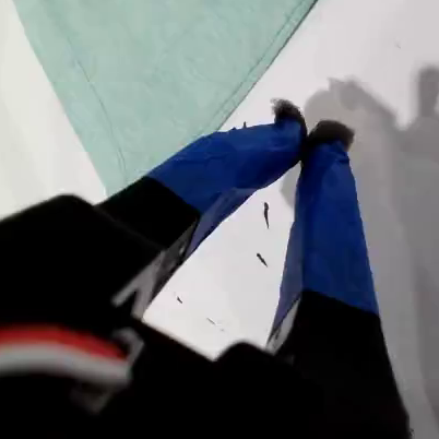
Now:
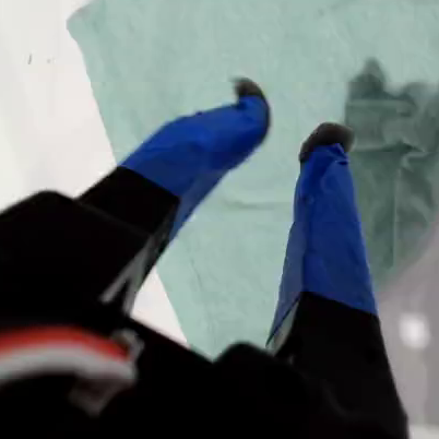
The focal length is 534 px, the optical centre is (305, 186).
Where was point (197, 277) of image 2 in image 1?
[99, 143]
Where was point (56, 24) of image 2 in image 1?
out of view
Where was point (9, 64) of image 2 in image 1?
out of view
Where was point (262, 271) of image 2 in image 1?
[152, 101]
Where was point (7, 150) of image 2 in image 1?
out of view
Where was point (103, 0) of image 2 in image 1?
out of view
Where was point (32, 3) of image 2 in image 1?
out of view
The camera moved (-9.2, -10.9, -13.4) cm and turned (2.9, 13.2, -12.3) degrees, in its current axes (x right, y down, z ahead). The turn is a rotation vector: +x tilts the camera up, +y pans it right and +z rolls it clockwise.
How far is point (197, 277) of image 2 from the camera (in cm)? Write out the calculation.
In image 1: (99, 143)
Lens distortion: small
With the camera's turn undone = (99, 143) rotated by (-2.9, -13.2, 12.3) degrees = (-43, 104)
Parallax in x = -43 − 197 = -240 px
Pixels from centre = -43 − 305 = -348 px
Depth = (focal length × move right − pixels from centre × move ahead) ÷ parallax = (534 × (-9.2) − (-348) × (-13.4)) ÷ (-240) = (-4912.8 − 4663.2) ÷ (-240) = -9576 ÷ (-240) = 39.9 cm
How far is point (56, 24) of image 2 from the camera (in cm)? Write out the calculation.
In image 1: out of view, so can't triangulate
Depth ≈ 48.4 cm
